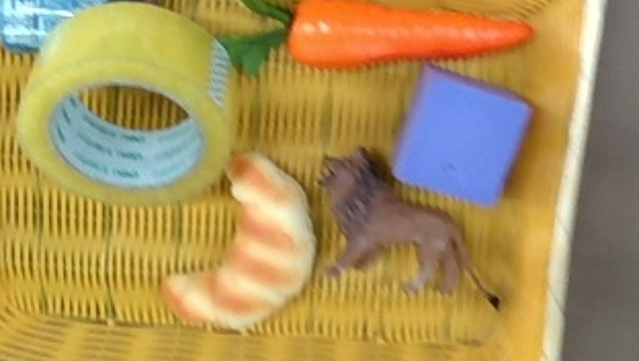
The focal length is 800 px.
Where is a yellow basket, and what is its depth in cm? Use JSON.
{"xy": [35, 316], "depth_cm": 50.5}
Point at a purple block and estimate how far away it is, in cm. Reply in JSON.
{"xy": [461, 134], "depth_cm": 44.0}
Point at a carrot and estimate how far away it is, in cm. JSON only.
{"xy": [334, 31], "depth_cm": 45.3}
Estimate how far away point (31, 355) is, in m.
0.48
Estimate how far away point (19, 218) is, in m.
0.50
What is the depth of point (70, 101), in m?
0.44
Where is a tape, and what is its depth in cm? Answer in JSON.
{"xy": [134, 46], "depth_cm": 40.1}
